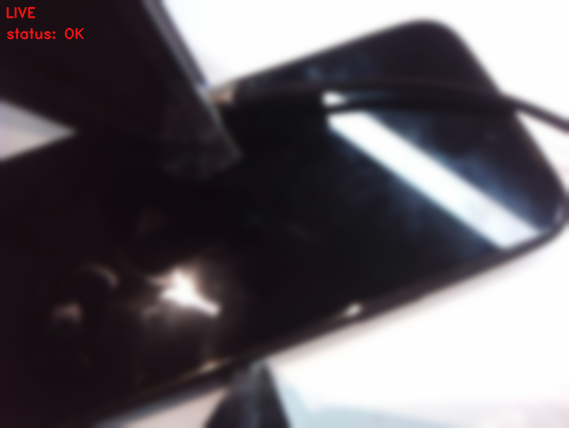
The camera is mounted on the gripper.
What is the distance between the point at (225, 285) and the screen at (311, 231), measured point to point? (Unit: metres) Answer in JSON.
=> {"value_m": 0.026}
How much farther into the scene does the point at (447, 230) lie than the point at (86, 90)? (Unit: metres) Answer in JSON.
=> {"value_m": 0.035}
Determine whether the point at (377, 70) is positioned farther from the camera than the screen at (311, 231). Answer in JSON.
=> {"value": true}
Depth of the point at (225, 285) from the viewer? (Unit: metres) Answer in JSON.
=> {"value_m": 0.101}
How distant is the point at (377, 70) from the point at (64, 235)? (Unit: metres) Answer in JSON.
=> {"value_m": 0.103}
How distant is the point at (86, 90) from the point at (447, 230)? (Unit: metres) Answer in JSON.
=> {"value_m": 0.086}
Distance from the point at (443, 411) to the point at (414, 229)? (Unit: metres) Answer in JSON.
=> {"value_m": 0.045}
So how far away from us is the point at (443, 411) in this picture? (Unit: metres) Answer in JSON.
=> {"value_m": 0.101}
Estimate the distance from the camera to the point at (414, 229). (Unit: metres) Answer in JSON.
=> {"value_m": 0.104}
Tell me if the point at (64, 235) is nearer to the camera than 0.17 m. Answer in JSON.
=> {"value": true}
